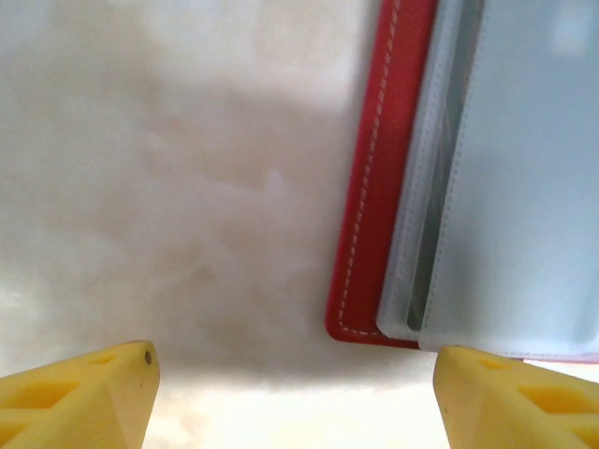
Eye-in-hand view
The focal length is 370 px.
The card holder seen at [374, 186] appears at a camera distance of 9.4cm.
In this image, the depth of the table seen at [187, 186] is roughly 9.5cm.
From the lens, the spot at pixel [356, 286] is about 9.9cm away.
